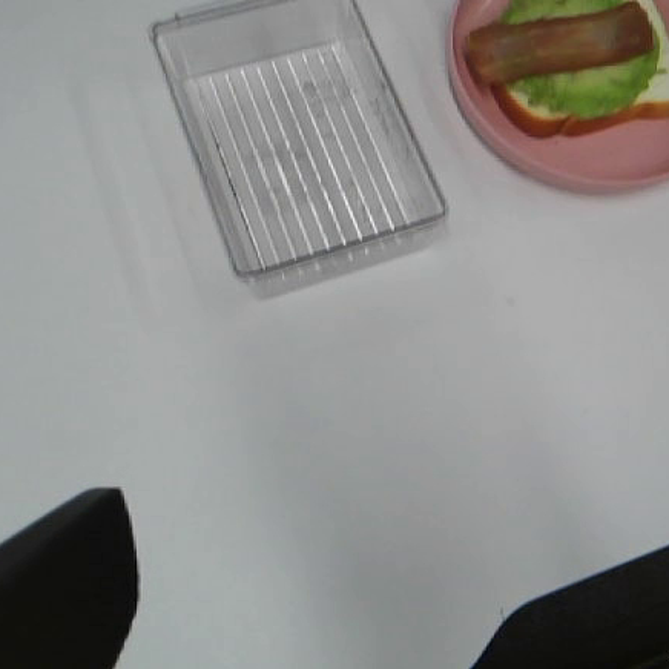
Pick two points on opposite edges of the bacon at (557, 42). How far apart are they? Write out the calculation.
Actual size ≈ 13.0 cm
Opposite edges: (467, 58), (651, 27)
Size in the image = sqrt((651 - 467)^2 + (58 - 27)^2) = 187 px
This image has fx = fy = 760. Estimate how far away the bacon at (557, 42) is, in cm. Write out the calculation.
Depth = focal length * actual size / size in the image = 760 * 13.0 / 187 = 52.8 cm
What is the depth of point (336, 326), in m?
0.475
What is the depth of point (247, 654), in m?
0.408
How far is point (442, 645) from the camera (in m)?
0.418
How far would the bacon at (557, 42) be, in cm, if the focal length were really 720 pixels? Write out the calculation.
Depth = focal length * actual size / size in the image = 720 * 13.0 / 187 = 50.1 cm
